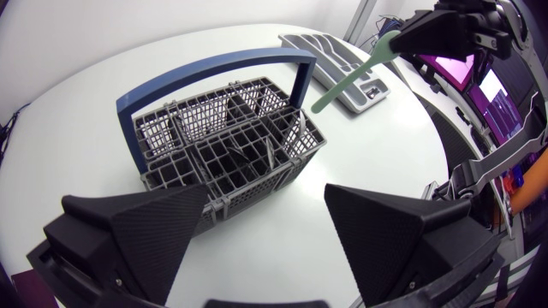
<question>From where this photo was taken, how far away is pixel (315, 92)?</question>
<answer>51.3 centimetres</answer>
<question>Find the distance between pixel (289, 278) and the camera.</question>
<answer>23.8 centimetres</answer>
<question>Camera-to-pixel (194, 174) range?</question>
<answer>18.6 centimetres</answer>
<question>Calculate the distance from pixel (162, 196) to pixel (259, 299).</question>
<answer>25.9 centimetres</answer>
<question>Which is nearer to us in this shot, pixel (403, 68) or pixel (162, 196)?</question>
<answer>pixel (162, 196)</answer>
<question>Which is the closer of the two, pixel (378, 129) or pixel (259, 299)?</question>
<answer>pixel (259, 299)</answer>
